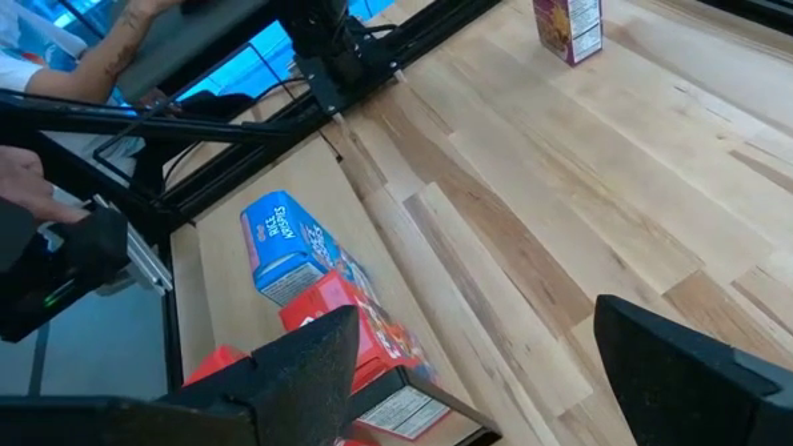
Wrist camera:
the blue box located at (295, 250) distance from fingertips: 19.3 centimetres
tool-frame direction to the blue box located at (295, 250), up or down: down
